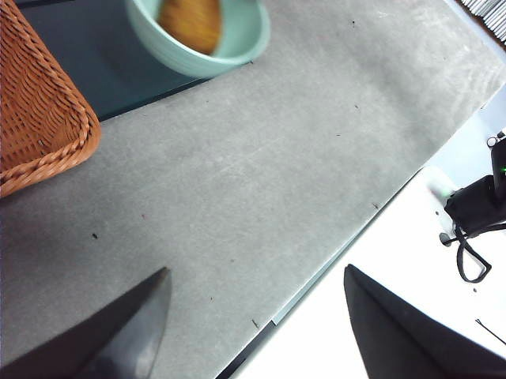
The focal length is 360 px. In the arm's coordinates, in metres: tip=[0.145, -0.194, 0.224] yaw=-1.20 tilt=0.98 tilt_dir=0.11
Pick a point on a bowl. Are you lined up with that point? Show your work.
Bowl: pixel (198, 40)
Spot straight below the gripper: (167, 359)
Offset right in the image ≈ -0.016 m (measured parallel to the ground, though from here the point appears right of the landing spot)
Offset up in the image ≈ 0.311 m
Image right, in the arm's axes = (cos(yaw), sin(yaw)) = (cos(-1.20), sin(-1.20)) = (0.362, -0.932)
Image up, in the arm's axes = (-sin(yaw), cos(yaw)) = (0.932, 0.362)
Move = offset right × image right + offset up × image up = -0.016 × (0.362, -0.932) + 0.311 × (0.932, 0.362) = (0.284, 0.127) m
New position = tip + move = (0.145, -0.194) + (0.284, 0.127) = (0.429, -0.067) m
Length of the move = √(0.284² + 0.127²) = 0.311 m
Lined up (within 0.02 m)? 0.311 ≥ 0.02, so no
